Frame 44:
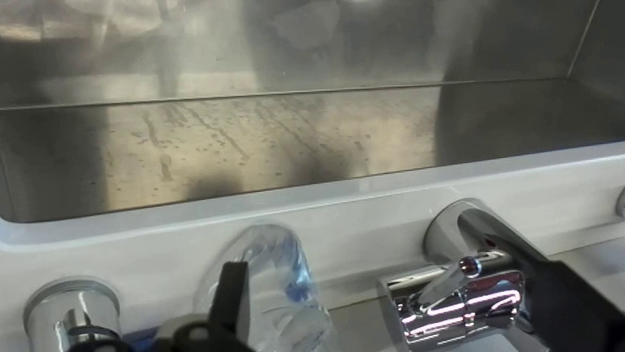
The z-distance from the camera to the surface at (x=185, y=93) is 41 centimeters.
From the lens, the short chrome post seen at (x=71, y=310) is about 24 centimeters away.
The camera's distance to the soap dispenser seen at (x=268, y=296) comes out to 27 centimeters.
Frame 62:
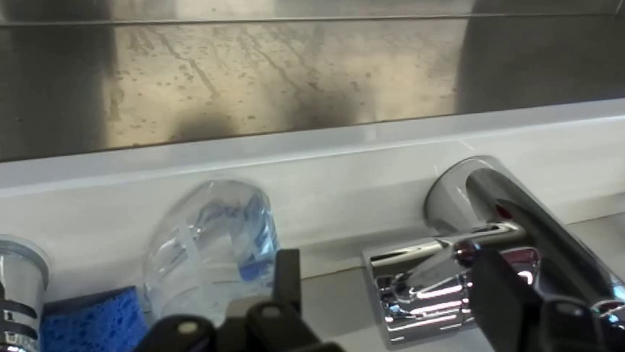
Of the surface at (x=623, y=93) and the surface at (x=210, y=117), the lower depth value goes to the surface at (x=210, y=117).
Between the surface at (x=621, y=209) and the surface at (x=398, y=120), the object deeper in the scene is the surface at (x=621, y=209).
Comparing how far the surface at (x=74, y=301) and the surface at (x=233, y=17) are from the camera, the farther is the surface at (x=233, y=17).
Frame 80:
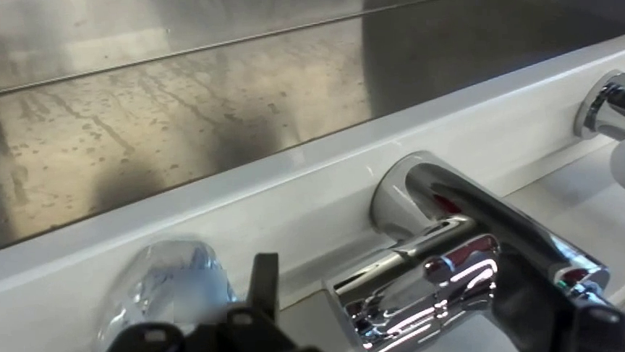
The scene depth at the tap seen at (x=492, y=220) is 26 centimeters.
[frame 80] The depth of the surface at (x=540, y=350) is 14 centimeters.
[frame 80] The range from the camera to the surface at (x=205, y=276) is 22 centimeters.
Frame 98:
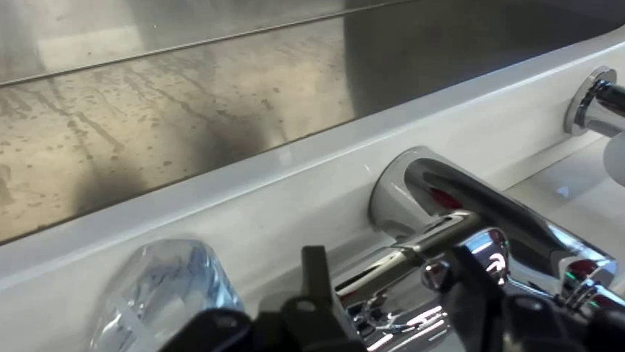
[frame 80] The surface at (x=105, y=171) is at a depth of 25 centimeters.
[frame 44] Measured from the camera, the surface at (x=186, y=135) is 36 centimeters away.
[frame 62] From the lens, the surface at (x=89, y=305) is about 25 centimeters away.
